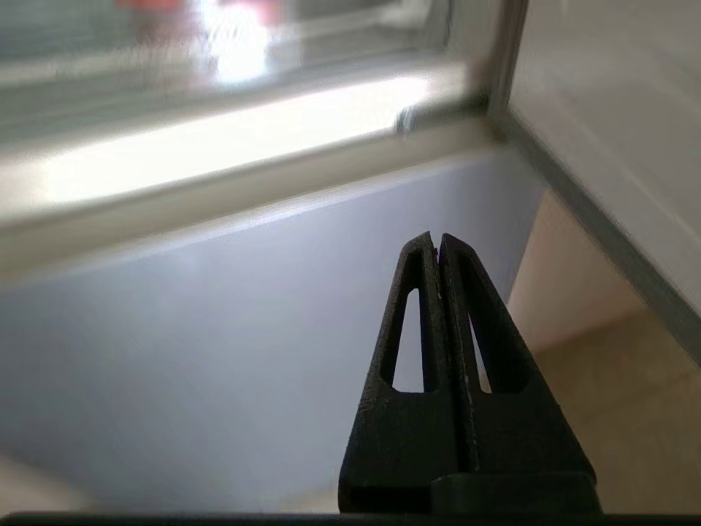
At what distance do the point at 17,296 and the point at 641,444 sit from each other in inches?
46.14

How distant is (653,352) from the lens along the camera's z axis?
1.154 metres

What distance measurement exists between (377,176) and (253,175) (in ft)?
0.340

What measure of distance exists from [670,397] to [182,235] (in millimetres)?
1197

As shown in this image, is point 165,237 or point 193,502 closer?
point 165,237

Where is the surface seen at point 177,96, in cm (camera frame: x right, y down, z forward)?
(-13.5, -13.1, 38.3)

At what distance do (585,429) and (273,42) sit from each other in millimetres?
1046

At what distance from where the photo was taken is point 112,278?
1.273 feet

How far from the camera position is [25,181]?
0.379 meters

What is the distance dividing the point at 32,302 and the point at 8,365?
8.3cm

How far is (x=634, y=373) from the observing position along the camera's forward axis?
1117mm

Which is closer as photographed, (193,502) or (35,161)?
(35,161)

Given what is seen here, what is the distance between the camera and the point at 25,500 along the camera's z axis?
73.8 cm

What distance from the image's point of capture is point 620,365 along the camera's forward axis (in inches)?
44.62

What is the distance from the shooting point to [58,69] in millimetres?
369

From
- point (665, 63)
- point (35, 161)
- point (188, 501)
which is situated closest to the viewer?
point (665, 63)

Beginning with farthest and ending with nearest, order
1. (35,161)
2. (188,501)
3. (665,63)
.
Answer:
(188,501), (35,161), (665,63)

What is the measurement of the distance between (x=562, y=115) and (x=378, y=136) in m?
0.169

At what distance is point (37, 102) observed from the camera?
36.6cm

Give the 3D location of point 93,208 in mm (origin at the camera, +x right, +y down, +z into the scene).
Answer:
(-202, -43, 392)

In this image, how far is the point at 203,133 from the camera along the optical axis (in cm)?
39.2

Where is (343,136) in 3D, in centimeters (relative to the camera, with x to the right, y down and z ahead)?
(-0.5, -11.4, 42.8)

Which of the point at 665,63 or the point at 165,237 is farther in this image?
the point at 165,237
